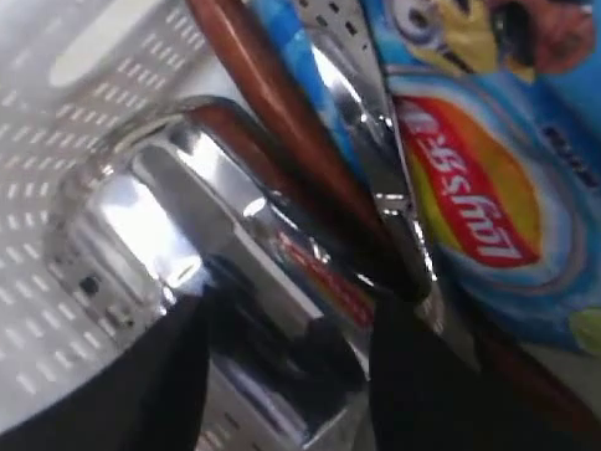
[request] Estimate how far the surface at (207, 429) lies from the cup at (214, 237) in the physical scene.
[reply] Roughly 0.044 meters in a straight line.
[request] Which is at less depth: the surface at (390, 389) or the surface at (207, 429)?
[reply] That's the surface at (390, 389).
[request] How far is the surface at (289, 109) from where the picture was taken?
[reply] It's 0.127 meters away.
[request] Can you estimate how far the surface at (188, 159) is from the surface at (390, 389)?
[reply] About 0.059 meters.
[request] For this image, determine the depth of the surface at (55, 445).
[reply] About 0.066 meters from the camera.
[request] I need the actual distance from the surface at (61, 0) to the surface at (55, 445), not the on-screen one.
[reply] Looks like 0.080 meters.
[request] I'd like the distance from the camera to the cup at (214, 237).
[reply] Looks like 0.123 meters.
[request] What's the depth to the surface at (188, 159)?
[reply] Roughly 0.124 meters.
